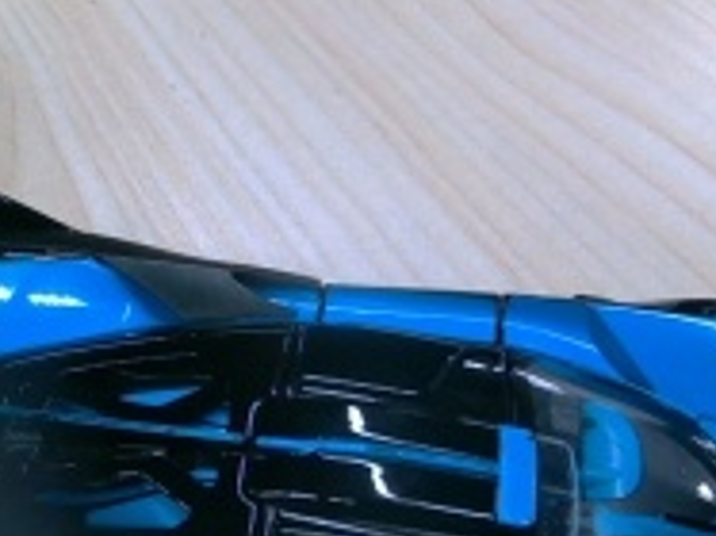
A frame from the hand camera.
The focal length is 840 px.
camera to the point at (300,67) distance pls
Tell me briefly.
Along the camera's viewing axis, the point at (300,67) is 181 millimetres out.
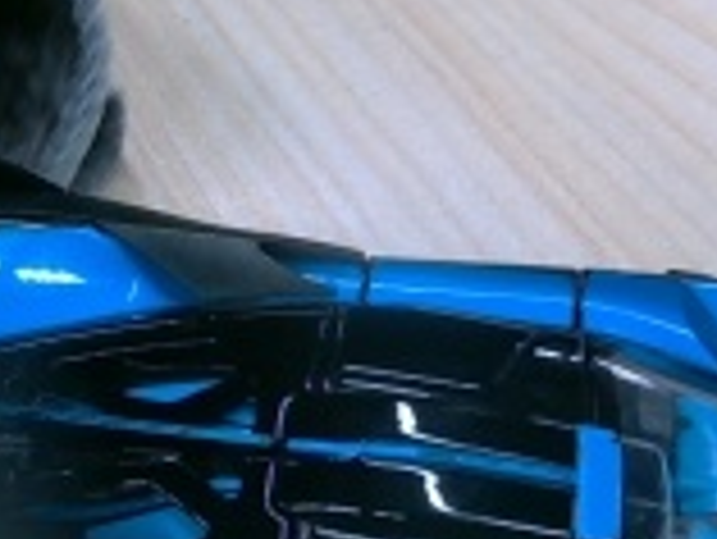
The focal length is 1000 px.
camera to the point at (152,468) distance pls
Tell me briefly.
Along the camera's viewing axis, the point at (152,468) is 93 millimetres out.
